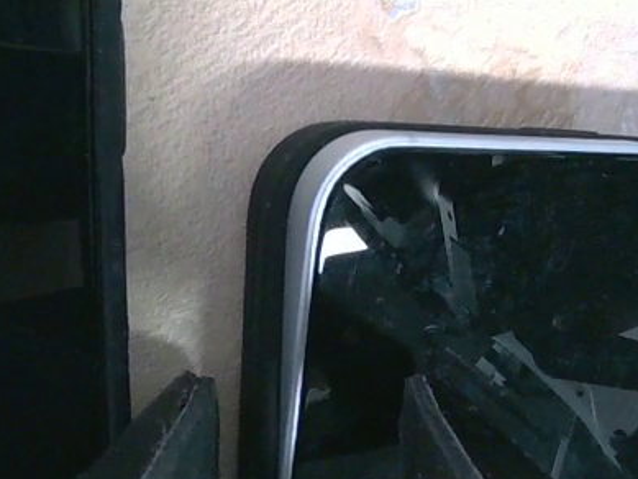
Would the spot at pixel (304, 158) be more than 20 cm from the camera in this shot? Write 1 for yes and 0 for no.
0

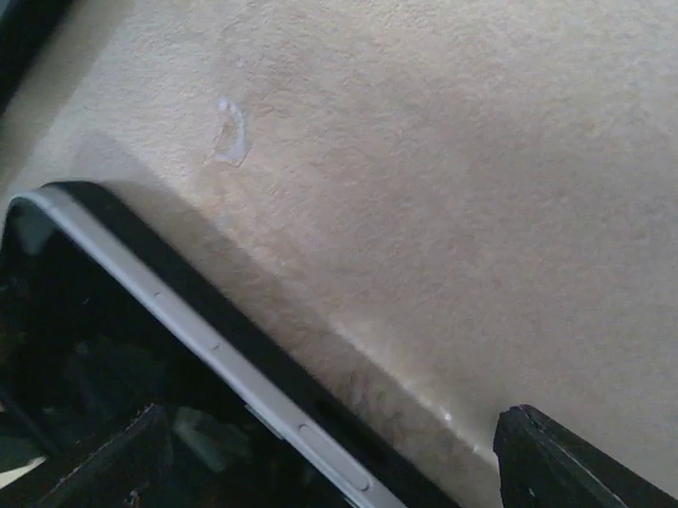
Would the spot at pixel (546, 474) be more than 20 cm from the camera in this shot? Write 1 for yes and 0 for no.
0

